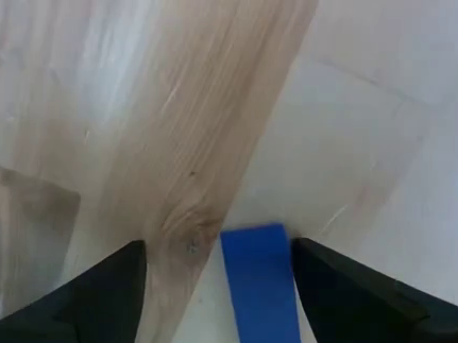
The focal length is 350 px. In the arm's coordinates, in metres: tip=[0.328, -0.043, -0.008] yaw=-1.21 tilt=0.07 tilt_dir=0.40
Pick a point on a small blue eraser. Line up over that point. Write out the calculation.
Small blue eraser: pixel (257, 251)
Going straight down, the gripper lands at: (218, 254)
Offset right in the picture ≈ 0.011 m
Offset up in the picture ≈ 0.004 m
Picture right, in the arm's axes = (cos(yaw), sin(yaw)) = (cos(-1.21), sin(-1.21)) = (0.353, -0.936)
Picture up, in the arm's axes = (-sin(yaw), cos(yaw)) = (0.936, 0.353)
Move = offset right · picture right + offset up · picture up = 0.011 · (0.353, -0.936) + 0.004 · (0.936, 0.353) = (0.008, -0.009) m
New position = tip + move = (0.328, -0.043) + (0.008, -0.009) = (0.336, -0.052) m
Distance to move = √(0.008² + (-0.009)²) = 0.012 m
Lined up before moving (within 0.02 m)? 0.012 < 0.02, so yes
